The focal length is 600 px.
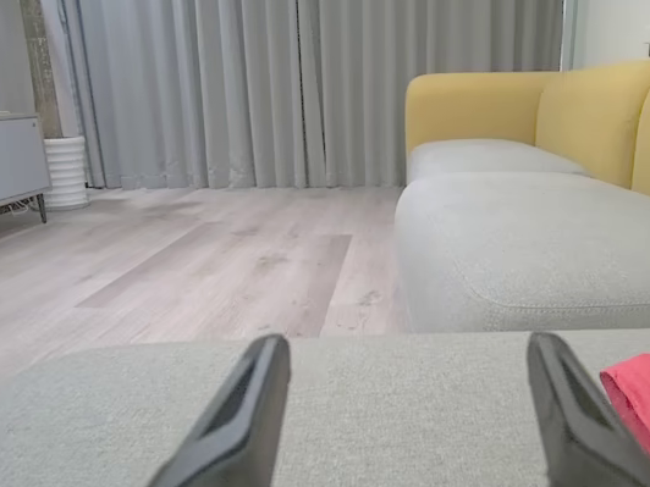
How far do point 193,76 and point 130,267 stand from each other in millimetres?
2006

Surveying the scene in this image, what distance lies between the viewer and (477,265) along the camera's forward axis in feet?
2.616

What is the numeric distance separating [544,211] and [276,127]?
2963 millimetres

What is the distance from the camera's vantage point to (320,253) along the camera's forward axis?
2240mm

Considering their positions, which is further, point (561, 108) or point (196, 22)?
point (196, 22)

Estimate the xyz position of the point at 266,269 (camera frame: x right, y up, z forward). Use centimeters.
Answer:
(-19.1, -8.9, 207.0)

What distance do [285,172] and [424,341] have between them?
11.310 ft

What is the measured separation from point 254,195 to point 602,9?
2078 mm

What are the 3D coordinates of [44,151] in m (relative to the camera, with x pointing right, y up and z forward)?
(-1.269, 0.411, 2.951)

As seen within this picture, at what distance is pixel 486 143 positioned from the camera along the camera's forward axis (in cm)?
254.6

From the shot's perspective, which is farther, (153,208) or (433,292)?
(153,208)

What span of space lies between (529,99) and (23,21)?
2.463 metres

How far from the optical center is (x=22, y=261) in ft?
7.537

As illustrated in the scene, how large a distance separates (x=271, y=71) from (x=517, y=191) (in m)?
2.783

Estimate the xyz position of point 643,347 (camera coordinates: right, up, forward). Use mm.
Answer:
(246, -79, 430)

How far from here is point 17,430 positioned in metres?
0.393

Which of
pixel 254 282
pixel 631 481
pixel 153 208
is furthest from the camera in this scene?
pixel 153 208

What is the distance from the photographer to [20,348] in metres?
1.489

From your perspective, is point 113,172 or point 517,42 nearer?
point 517,42

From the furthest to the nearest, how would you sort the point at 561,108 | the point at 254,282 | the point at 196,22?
the point at 196,22 → the point at 561,108 → the point at 254,282

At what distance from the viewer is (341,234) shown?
2511 mm

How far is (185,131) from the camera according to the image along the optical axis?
3901 mm

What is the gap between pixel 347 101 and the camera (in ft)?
12.296
